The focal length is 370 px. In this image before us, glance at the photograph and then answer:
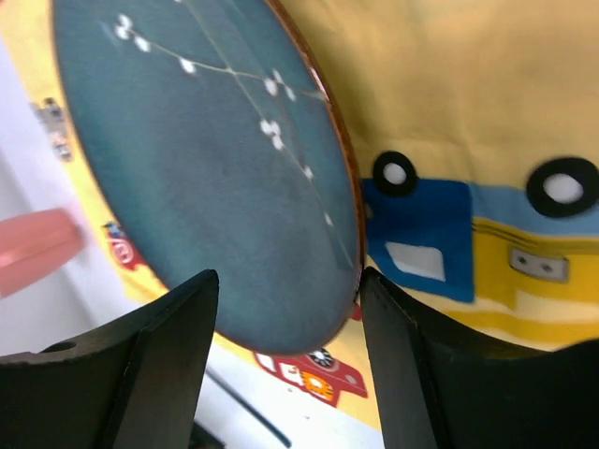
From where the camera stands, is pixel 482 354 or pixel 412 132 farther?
pixel 412 132

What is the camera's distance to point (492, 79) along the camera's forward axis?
10.0cm

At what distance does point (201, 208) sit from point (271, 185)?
66 millimetres

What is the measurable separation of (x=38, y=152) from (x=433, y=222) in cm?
44.5

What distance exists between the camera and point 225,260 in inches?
8.78

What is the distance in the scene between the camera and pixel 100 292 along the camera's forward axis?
538 millimetres

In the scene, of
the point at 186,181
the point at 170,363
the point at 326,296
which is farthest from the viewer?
the point at 186,181

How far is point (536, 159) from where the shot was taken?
103 mm

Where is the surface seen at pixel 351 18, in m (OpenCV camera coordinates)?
(0.016, -0.067, 0.117)

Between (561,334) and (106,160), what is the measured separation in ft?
0.843

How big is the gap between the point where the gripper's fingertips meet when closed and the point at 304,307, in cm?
4.3

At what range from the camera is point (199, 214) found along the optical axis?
0.222m

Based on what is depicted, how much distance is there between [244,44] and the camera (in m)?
0.136

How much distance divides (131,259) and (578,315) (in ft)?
1.185

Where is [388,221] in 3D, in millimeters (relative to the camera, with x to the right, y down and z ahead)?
(34, -2, 146)

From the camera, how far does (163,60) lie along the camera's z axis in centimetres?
17.5

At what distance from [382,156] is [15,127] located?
46.9 cm

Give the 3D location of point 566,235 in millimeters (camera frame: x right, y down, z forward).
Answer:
(78, 2, 107)

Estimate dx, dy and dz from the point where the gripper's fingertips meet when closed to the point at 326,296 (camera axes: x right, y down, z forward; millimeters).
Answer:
(17, 13, 23)

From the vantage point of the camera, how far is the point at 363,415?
9.06 inches

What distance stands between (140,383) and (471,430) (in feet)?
0.212

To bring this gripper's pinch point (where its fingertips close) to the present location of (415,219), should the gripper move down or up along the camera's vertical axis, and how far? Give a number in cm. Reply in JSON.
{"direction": "up", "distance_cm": 2.2}

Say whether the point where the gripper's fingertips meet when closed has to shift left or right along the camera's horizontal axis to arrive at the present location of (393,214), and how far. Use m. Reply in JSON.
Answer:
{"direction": "right", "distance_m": 0.041}

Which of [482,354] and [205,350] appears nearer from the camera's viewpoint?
[482,354]

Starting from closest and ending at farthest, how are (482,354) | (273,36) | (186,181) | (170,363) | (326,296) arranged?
(482,354) < (170,363) < (273,36) < (326,296) < (186,181)

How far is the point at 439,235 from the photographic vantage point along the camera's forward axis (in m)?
0.134
